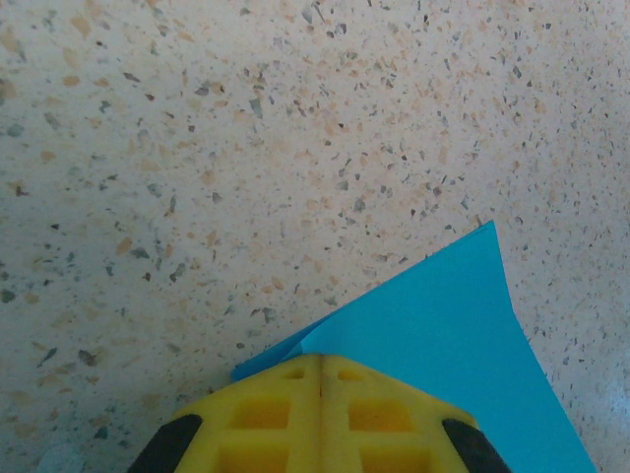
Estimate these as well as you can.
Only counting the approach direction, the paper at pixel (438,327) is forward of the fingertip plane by 0.024 metres.
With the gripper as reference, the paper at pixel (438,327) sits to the right.
